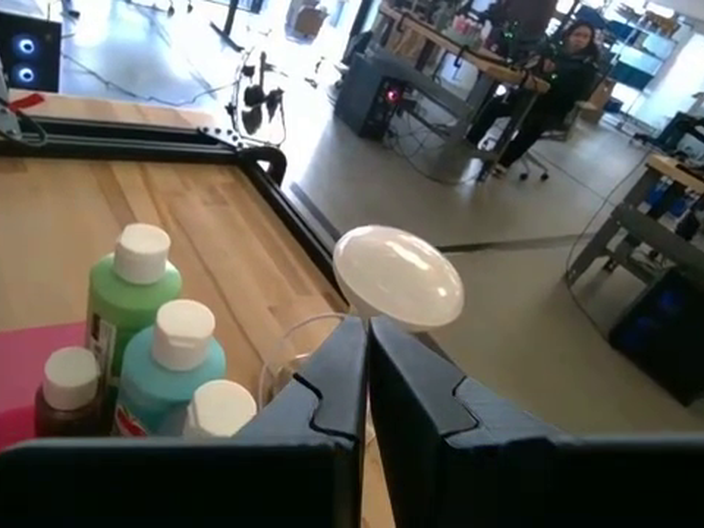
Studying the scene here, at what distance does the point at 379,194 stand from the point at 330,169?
1.135ft

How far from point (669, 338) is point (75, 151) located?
102.40 inches

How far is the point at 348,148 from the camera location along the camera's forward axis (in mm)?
3385

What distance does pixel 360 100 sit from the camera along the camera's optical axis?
3571 mm

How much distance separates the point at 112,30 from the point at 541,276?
11.276ft

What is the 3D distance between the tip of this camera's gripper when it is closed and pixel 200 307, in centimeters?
14.0

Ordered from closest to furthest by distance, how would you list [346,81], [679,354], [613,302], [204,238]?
[204,238], [679,354], [613,302], [346,81]

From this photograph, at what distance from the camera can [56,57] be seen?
197.2 centimetres

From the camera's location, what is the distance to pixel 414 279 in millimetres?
313

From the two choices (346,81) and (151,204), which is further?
(346,81)

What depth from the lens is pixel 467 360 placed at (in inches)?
78.92

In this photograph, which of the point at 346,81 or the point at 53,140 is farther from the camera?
the point at 346,81

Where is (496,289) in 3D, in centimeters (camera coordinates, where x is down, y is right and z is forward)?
(13.5, 76.0, 255.8)

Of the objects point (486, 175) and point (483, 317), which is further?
point (486, 175)

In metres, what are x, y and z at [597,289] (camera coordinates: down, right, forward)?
(0.157, 1.507, 2.992)

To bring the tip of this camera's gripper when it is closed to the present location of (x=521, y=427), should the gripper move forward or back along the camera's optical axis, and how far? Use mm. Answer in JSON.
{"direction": "back", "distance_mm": 49}

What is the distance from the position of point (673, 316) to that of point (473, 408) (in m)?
2.70

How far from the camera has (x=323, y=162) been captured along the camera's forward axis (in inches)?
119.77

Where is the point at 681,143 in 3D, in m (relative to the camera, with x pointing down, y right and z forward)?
(-0.768, 2.086, 3.090)

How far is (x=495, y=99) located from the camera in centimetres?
349.9

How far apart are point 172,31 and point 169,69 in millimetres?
970

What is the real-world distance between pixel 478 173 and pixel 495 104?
1.769 feet

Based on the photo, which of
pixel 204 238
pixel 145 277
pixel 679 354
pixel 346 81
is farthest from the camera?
pixel 346 81

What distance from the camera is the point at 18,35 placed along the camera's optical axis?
72.73 inches

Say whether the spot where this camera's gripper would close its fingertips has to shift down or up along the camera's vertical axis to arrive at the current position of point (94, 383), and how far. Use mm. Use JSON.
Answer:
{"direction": "down", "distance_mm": 46}

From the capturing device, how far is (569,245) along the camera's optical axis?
343.7 cm

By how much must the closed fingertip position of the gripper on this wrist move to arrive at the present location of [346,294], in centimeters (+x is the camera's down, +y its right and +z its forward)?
(0.2, -0.9, 19.9)
